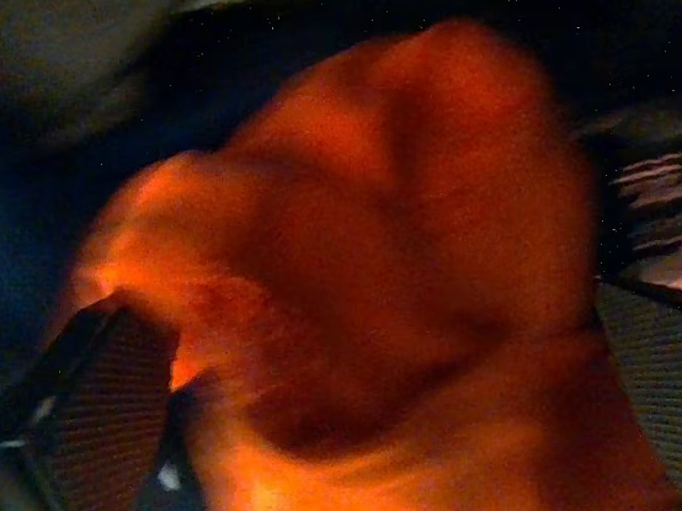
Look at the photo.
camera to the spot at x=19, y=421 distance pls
6.1 cm
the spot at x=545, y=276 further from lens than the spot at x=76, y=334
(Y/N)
Y
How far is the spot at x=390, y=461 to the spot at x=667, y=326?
5.4 cm
